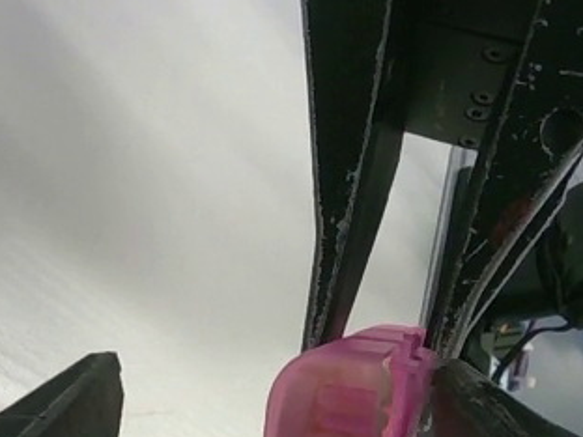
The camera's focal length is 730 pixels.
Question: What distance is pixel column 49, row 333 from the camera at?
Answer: 26.0 cm from the camera.

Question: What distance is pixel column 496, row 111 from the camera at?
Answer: 14.9 cm from the camera.

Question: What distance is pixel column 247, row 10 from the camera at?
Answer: 41.1 cm from the camera.

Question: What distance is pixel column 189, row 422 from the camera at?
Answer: 30.3 cm from the camera.

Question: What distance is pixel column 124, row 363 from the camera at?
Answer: 28.4 cm from the camera.

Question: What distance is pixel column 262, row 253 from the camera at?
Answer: 37.0 cm from the camera.

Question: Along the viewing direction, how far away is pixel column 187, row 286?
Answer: The camera is 32.2 cm from pixel column 187, row 286.

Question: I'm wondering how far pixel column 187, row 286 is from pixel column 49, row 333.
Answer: Straight line: 7.6 cm.

